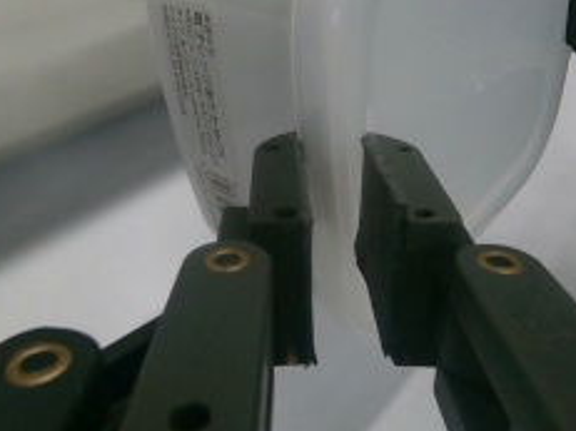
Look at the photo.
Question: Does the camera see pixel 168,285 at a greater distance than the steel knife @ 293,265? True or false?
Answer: I can't answer that: there isn't a steel knife in the photo.

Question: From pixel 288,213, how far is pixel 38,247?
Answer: roughly 17.9 cm

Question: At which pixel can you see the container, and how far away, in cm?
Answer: 367,56, 11.9 cm

